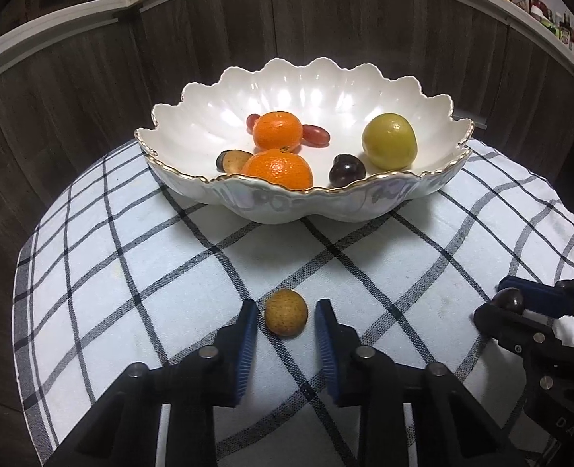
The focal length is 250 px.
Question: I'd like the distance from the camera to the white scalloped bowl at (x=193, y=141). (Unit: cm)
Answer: Maybe 21.7 centimeters.

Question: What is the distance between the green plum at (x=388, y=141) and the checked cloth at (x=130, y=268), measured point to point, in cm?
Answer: Roughly 21.4 centimeters.

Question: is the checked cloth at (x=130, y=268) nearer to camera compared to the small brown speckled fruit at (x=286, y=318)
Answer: Nope.

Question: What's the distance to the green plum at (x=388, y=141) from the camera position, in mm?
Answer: Roughly 165 millimeters.

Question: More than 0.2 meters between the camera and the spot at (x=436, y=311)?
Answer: Nope.

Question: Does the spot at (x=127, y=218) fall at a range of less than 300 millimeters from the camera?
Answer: Yep.

